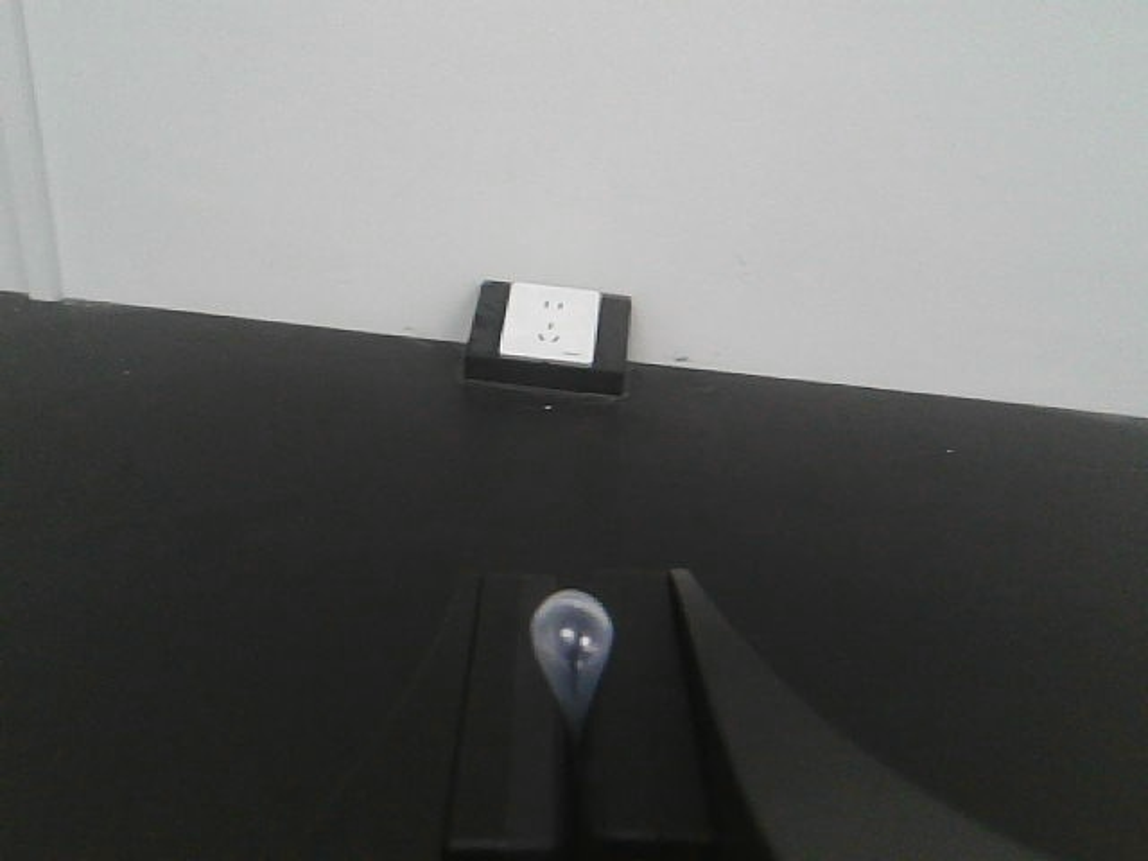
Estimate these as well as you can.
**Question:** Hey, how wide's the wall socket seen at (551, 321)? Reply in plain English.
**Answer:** Somewhere near 9 cm.

